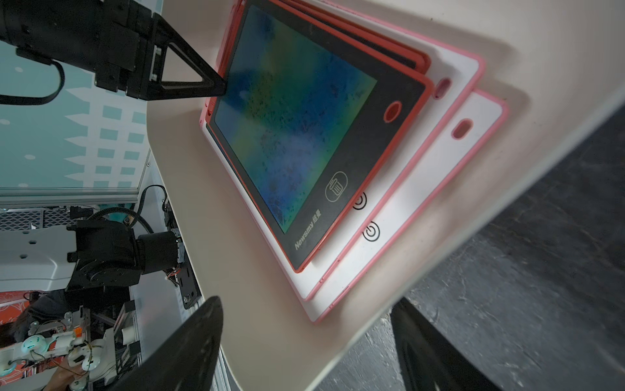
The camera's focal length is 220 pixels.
Question: how much to move the arm left or right and up or down so it lines up with the tablet located at column 313, row 114
[inches]
Answer: Move 0.1 inches to the right and 2.5 inches up to align with the tablet located at column 313, row 114.

Question: Quick check: fingertips to the tablet located at column 313, row 114, along the approach axis, how far in inches?
Answer: The tablet located at column 313, row 114 is 4.1 inches ahead.

